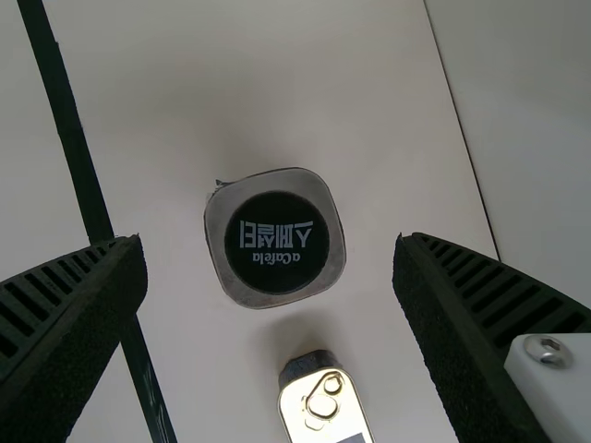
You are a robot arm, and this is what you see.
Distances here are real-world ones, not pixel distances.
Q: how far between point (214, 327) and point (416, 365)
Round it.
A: 17 centimetres
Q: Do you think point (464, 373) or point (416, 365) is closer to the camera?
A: Point (464, 373)
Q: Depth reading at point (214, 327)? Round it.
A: 29 centimetres
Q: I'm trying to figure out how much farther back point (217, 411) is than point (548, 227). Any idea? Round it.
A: 4 centimetres
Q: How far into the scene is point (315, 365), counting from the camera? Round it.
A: 26 centimetres
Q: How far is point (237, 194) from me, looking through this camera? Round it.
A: 17 centimetres
